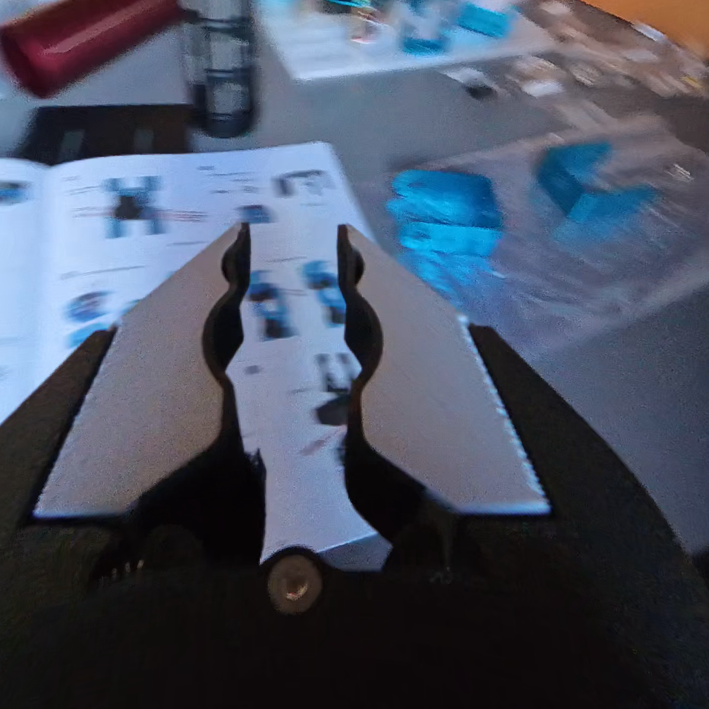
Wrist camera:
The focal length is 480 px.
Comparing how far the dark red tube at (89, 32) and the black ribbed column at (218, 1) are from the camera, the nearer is the black ribbed column.
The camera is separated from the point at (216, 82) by 32 cm.
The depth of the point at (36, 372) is 24 cm.
